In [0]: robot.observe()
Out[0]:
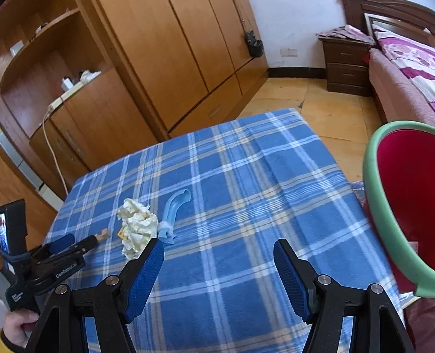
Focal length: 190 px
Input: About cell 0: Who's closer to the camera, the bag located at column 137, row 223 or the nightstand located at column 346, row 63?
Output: bag
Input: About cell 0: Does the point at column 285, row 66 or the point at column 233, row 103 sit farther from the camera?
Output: point at column 285, row 66
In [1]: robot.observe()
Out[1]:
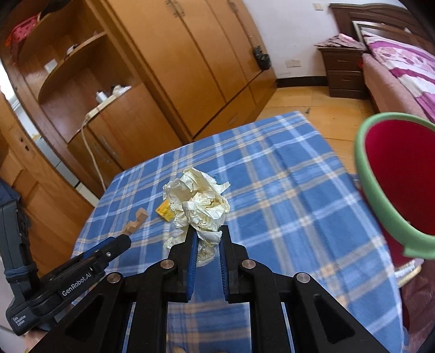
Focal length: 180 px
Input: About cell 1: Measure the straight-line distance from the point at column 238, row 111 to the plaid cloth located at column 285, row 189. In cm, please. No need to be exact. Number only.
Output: 115
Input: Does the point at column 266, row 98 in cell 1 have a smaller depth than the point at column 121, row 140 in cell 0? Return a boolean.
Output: False
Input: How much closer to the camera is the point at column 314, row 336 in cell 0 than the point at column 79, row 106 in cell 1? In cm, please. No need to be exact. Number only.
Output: 75
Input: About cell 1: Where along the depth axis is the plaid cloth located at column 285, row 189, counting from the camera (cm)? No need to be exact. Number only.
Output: 23
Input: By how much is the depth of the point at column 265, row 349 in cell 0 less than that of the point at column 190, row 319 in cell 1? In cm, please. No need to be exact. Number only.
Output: 4
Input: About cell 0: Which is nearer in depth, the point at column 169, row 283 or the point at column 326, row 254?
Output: point at column 326, row 254
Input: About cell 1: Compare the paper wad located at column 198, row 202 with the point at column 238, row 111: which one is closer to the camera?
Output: paper wad located at column 198, row 202
